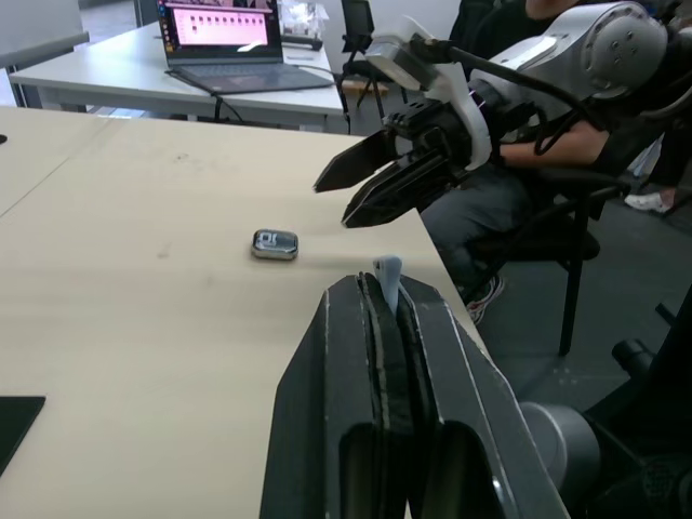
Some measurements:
Measure how far the spot at [424, 254] and the spot at [461, 175] are from each other.
(A) 111mm
(B) 187mm
A
From where the camera stands, is the spot at [424, 254] or the spot at [461, 175] closer?
(A) the spot at [461, 175]
(B) the spot at [424, 254]
A
Order the spot at [480, 226] and the spot at [428, 131] by distance to the camera: which is closest?
(A) the spot at [480, 226]
(B) the spot at [428, 131]
B
What's the depth of the spot at [240, 260] in this frame?
(A) 350mm
(B) 560mm
A
